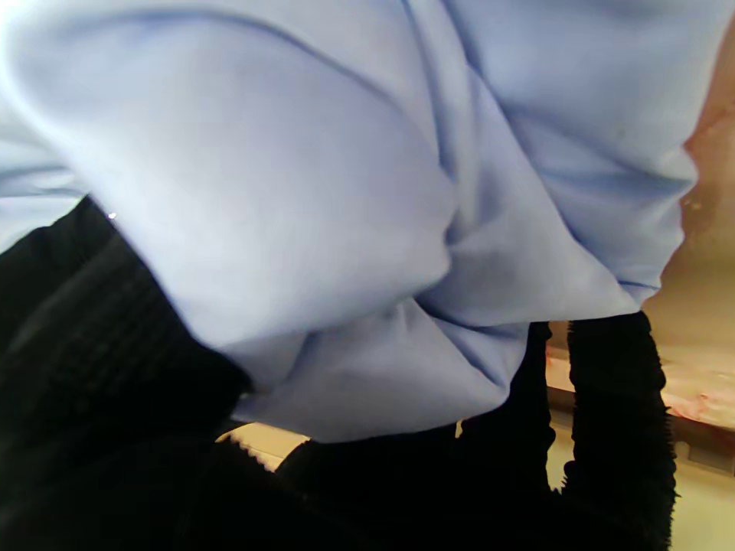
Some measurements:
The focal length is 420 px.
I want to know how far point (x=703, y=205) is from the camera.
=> Roughly 8.4 cm from the viewpoint.
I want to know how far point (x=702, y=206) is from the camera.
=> Roughly 8.4 cm from the viewpoint.
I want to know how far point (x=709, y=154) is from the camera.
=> Roughly 7.5 cm from the viewpoint.
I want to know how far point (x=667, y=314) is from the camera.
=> Roughly 11.6 cm from the viewpoint.
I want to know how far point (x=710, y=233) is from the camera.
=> Roughly 8.8 cm from the viewpoint.
